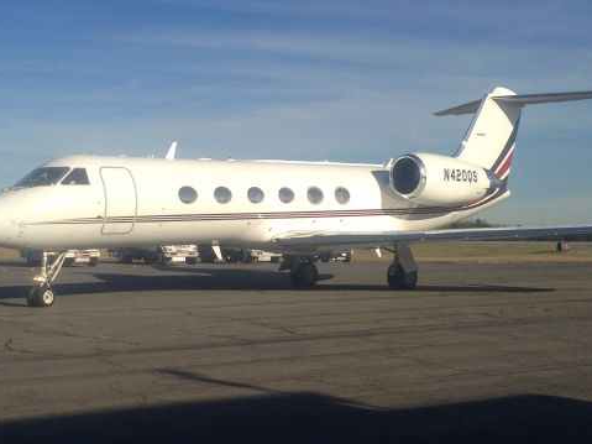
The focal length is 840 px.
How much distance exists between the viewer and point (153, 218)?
63.7ft

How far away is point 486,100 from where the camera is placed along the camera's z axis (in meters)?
25.5

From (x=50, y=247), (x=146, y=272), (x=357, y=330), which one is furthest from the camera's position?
(x=146, y=272)

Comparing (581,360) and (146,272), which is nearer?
(581,360)

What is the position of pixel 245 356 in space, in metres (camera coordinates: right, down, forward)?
(-0.65, 1.72, 10.78)

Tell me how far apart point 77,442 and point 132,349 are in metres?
4.92

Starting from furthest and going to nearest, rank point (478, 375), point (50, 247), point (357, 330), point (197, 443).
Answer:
point (50, 247) > point (357, 330) > point (478, 375) > point (197, 443)

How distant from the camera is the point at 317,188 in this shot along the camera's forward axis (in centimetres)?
2297

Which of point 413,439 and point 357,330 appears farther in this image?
point 357,330

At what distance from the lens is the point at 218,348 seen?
11.5 m

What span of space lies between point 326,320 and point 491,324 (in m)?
2.79

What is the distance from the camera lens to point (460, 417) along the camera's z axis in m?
7.47

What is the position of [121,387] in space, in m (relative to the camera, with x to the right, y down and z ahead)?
(-1.82, 1.73, 8.80)

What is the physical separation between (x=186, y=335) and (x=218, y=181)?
28.0ft

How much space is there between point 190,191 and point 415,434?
1403cm

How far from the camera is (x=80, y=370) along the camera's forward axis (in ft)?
32.2

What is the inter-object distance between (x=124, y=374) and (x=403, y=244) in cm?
1318

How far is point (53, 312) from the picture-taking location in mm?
16266

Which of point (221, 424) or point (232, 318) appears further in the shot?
point (232, 318)

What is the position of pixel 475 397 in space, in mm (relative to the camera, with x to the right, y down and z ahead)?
(1762, 1726, 8309)

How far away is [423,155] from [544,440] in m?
17.2

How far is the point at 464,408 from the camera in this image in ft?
25.6

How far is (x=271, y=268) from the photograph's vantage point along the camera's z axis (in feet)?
117
